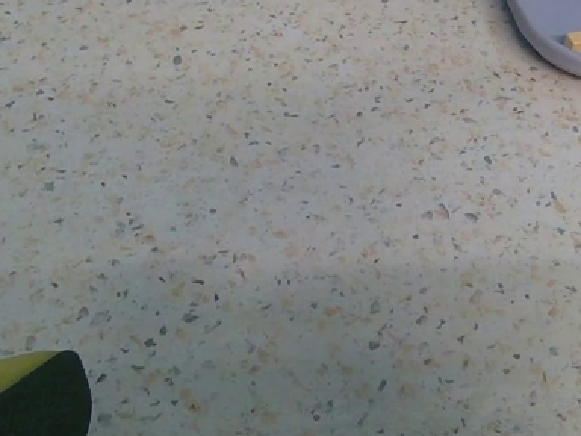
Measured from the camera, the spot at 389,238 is 7.4 inches away.
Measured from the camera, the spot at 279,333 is 6.8 inches away.
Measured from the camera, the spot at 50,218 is 7.8 inches away.
